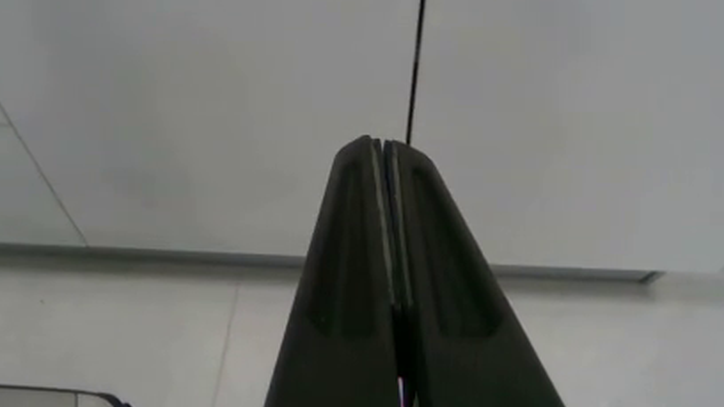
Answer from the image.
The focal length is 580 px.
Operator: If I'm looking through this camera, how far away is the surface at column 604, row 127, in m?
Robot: 0.538 m or so.
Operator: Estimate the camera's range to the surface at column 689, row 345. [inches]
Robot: Somewhere near 31.1 in.
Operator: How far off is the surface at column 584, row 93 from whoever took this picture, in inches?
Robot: Roughly 19.9 in from the viewpoint.
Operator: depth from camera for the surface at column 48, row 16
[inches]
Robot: 17.5 in, roughly.
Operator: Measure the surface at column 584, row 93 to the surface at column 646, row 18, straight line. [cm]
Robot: Estimated: 8.1 cm.
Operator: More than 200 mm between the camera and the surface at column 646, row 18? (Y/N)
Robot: Y.
